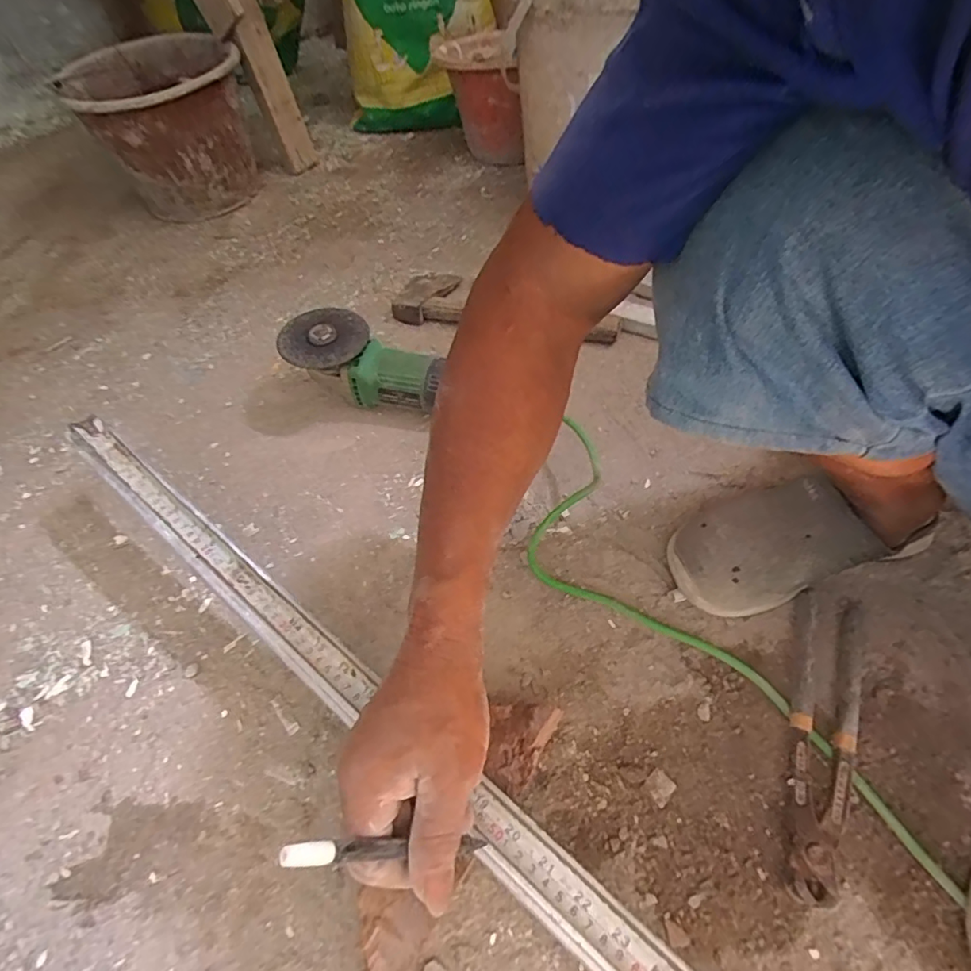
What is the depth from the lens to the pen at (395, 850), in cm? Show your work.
Opposite edges: (278, 857), (485, 839)
Physical size across the view ≈ 10.6 cm
Size in pixels = sqrt((485 - 278)^2 + (857 - 839)^2) = 208 px
Focal length ≈ 530 px
Distance from the camera = focal length * physical size / size in pixels = 530 * 10.6 / 208 = 27.0 cm
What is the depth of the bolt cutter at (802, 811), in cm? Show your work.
Opposite edges: (817, 592), (798, 900)
Physical size across the view ≈ 22.9 cm
Size in pixels = sqrt((817 - 798)^2 + (900 - 592)^2) = 309 px
Distance from the camera = focal length * physical size / size in pixels = 530 * 22.9 / 309 = 39.3 cm
